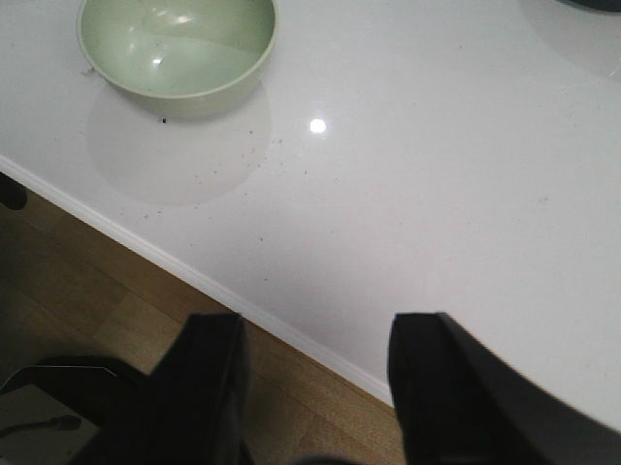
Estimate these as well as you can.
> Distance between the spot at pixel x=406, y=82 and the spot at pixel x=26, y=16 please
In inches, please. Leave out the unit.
12.3
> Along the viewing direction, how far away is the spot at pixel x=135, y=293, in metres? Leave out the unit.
1.028
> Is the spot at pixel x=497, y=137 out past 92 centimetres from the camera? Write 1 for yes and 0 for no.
0
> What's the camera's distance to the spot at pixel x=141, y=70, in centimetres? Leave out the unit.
36.6
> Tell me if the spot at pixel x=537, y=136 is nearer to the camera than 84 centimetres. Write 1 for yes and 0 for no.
1
